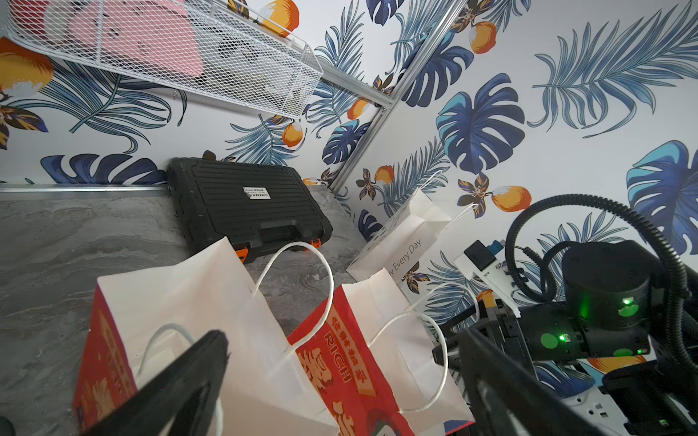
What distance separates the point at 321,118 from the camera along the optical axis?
76.9 cm

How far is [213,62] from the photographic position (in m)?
0.368

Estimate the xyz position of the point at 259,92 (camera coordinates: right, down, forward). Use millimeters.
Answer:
(-152, -191, 439)

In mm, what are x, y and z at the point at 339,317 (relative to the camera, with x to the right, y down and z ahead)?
(-6, 134, 314)

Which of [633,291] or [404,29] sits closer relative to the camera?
[633,291]

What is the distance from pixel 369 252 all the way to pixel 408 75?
1.911 feet

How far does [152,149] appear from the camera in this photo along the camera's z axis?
540mm

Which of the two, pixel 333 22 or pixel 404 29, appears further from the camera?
pixel 404 29

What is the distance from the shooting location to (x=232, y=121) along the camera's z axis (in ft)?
1.992

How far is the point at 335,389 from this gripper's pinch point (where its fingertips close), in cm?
28.6

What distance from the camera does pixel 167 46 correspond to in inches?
12.67

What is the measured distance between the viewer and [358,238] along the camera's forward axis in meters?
0.902

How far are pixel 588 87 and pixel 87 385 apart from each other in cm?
98.4

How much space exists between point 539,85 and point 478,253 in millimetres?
555

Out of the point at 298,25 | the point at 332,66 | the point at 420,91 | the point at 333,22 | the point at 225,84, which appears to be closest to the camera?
the point at 225,84

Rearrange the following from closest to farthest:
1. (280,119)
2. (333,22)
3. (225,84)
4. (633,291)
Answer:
(633,291) → (225,84) → (333,22) → (280,119)

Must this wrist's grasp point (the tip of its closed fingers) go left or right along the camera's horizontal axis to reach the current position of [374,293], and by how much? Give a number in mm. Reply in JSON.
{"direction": "right", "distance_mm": 46}

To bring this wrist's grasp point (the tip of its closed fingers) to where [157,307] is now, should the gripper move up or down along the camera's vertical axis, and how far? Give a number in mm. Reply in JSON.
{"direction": "down", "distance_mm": 49}

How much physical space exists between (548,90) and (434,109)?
0.289 meters

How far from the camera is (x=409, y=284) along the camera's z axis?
2.914ft

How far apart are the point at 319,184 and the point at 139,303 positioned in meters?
0.837

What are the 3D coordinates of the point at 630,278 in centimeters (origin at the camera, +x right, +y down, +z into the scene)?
(26.2, 6.3, 22.3)

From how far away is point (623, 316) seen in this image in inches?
8.88

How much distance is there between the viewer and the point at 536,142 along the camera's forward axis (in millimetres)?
629

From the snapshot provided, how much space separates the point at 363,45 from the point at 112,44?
55.3 centimetres

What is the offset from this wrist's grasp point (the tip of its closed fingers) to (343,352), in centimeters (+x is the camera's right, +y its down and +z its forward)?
(-0.1, 12.5, 21.7)

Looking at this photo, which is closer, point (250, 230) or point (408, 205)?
point (250, 230)
